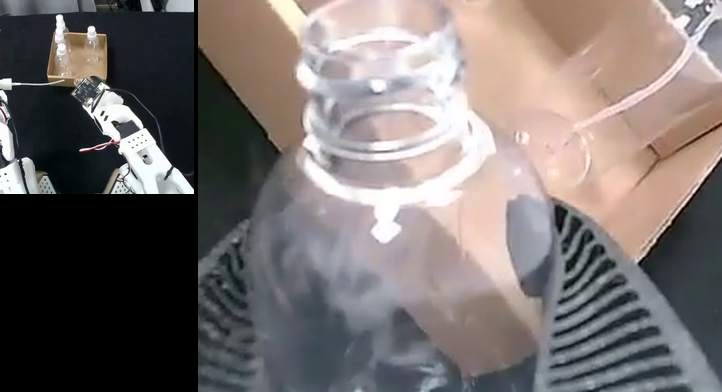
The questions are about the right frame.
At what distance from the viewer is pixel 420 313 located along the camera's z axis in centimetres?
10.2

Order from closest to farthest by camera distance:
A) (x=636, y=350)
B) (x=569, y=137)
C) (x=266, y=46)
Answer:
(x=636, y=350), (x=266, y=46), (x=569, y=137)

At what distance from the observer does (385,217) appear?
9.9 cm

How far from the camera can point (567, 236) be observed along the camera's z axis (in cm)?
11.9

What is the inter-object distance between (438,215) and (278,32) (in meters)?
0.120

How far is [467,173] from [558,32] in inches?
8.96

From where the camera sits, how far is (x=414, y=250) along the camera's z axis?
10.0 centimetres

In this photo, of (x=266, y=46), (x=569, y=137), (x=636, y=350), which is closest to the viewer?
(x=636, y=350)

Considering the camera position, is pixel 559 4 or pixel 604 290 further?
pixel 559 4

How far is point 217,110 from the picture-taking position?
9.20 inches

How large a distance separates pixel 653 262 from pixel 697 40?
0.351 ft

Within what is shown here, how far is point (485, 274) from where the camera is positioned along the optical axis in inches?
4.06

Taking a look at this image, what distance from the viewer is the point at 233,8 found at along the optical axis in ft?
0.680

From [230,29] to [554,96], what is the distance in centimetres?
11.9

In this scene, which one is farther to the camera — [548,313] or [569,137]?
[569,137]

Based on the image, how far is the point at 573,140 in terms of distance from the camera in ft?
0.877

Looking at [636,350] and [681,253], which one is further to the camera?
[681,253]

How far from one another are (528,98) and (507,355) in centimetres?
19.9

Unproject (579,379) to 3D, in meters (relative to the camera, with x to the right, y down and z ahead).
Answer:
(0.015, 0.024, 0.095)

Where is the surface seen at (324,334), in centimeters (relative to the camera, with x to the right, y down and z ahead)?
(-1.9, 2.0, 10.4)

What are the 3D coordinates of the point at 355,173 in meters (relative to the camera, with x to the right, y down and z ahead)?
(-0.015, -0.003, 0.099)

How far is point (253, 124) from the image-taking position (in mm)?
237
